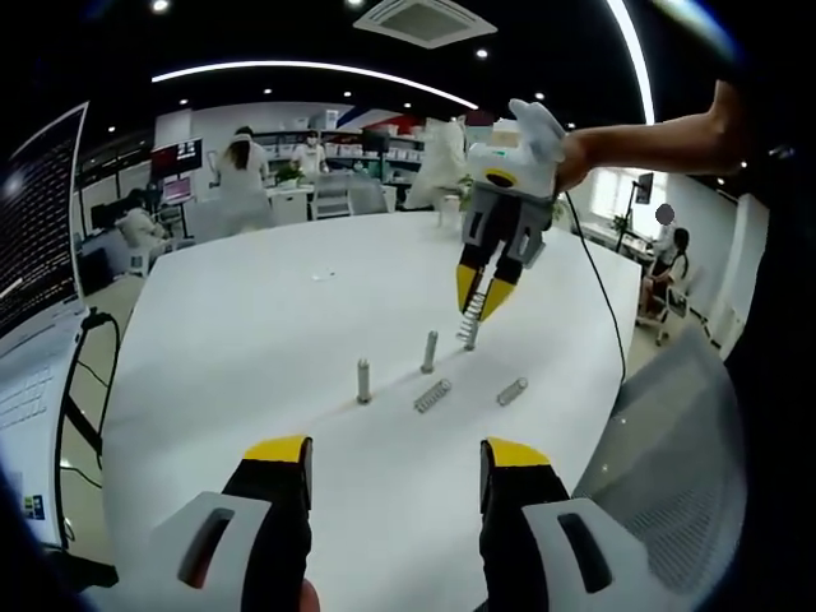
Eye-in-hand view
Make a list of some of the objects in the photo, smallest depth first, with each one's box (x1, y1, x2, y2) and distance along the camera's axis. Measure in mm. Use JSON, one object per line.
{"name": "metal bolt", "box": [357, 360, 371, 404], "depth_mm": 281}
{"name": "metal bolt", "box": [421, 330, 439, 374], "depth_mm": 337}
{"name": "gray mesh chair", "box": [348, 175, 388, 215], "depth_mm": 2526}
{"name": "gray mesh chair", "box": [310, 172, 352, 219], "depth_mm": 2742}
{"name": "green potted plant", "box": [609, 215, 629, 235], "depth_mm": 2756}
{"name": "green potted plant", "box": [275, 163, 303, 189], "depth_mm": 3012}
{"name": "black computer monitor", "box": [361, 129, 390, 153], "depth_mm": 3518}

